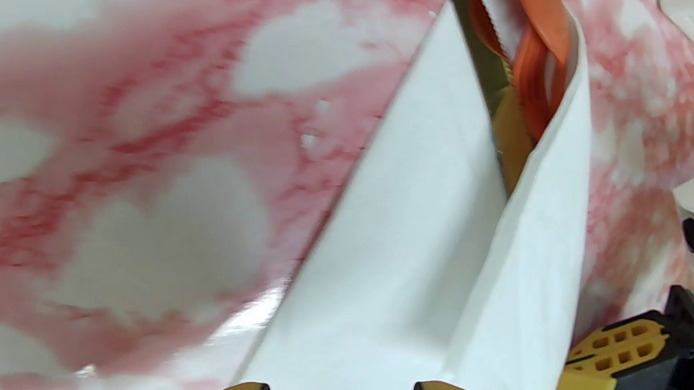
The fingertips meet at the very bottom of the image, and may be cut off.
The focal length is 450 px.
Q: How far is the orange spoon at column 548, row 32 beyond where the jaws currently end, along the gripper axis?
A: About 7.9 cm.
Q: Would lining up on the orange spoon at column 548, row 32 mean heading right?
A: Yes.
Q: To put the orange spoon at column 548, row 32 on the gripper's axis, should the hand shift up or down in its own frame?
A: Up.
